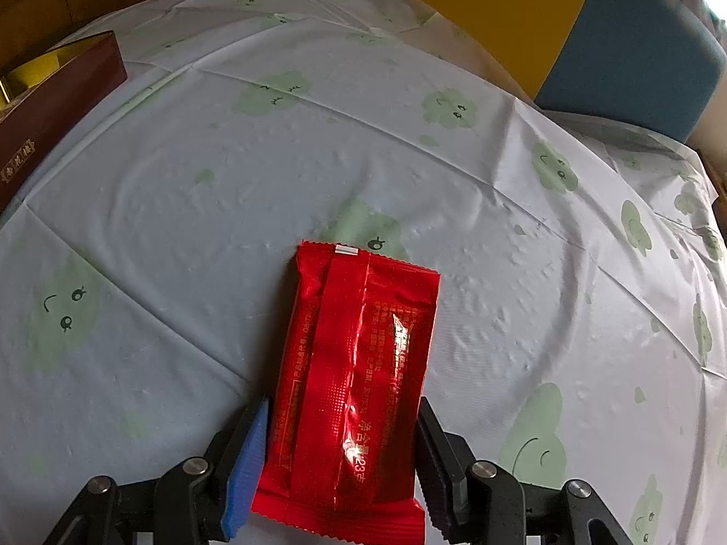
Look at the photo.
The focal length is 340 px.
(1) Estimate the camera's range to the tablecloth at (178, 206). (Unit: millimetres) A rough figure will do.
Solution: 151
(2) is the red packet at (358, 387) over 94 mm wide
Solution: no
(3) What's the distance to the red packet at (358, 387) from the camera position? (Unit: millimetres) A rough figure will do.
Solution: 112
